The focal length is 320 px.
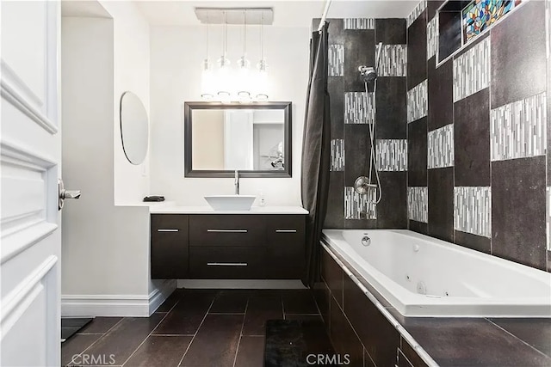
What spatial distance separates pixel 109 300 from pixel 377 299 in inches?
82.0

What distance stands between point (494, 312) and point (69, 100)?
2.79 m

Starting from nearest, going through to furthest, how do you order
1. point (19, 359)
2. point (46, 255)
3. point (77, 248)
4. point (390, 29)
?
point (19, 359) → point (46, 255) → point (77, 248) → point (390, 29)

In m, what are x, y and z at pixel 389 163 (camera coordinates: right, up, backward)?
(1.00, 0.17, -2.82)

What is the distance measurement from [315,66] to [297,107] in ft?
1.72

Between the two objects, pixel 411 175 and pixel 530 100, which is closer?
pixel 530 100

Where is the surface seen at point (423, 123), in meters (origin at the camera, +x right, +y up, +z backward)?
(1.16, 0.48, -2.52)

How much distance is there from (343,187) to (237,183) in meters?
0.96

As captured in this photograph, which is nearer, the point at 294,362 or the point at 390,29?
the point at 294,362

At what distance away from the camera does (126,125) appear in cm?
258

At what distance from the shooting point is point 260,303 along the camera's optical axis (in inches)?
105

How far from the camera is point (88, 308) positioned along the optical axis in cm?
239

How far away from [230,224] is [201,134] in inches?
40.3

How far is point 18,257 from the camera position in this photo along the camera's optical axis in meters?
0.55

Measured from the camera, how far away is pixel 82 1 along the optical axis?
6.94ft

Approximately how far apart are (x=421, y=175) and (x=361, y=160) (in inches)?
20.1

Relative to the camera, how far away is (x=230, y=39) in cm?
302

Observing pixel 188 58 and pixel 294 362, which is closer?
pixel 294 362

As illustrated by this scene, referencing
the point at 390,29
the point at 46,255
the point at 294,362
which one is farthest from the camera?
the point at 390,29

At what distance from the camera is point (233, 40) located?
9.90 ft

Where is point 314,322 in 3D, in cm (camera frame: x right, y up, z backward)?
(28, -99, -226)

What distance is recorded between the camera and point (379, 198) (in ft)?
9.24

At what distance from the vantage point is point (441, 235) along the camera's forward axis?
2270 mm
